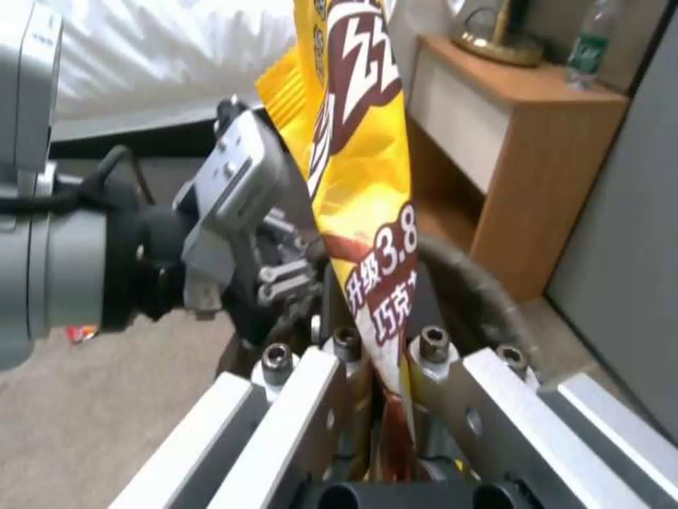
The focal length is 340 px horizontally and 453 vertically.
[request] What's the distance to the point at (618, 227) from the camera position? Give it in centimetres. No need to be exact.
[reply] around 79 centimetres
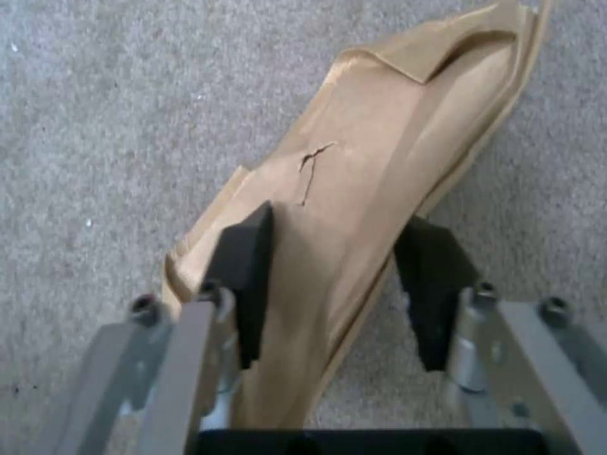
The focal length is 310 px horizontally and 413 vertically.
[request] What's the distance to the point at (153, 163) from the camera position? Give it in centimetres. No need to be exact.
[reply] around 17 centimetres
